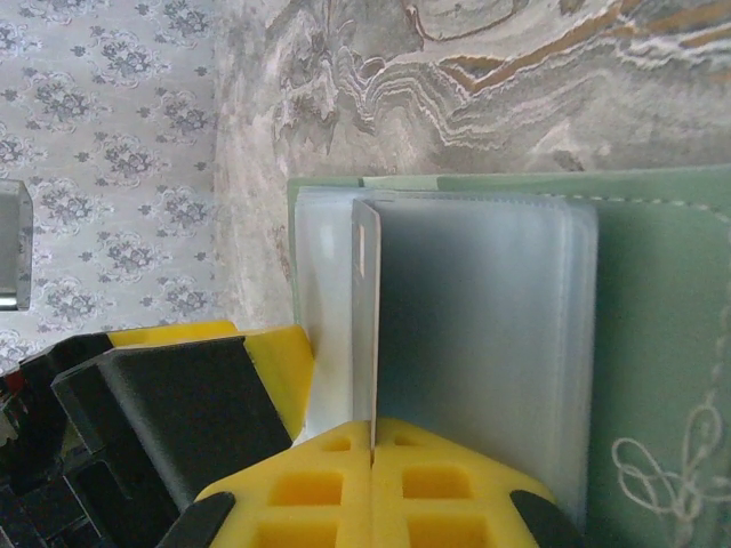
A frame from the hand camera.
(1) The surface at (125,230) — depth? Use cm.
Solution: 53.8
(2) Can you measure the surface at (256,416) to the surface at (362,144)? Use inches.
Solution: 3.5
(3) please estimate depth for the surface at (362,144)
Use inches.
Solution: 5.6
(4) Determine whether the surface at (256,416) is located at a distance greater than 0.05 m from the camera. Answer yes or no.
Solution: Yes.
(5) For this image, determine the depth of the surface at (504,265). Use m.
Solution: 0.073
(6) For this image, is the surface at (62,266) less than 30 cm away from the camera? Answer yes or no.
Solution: No.
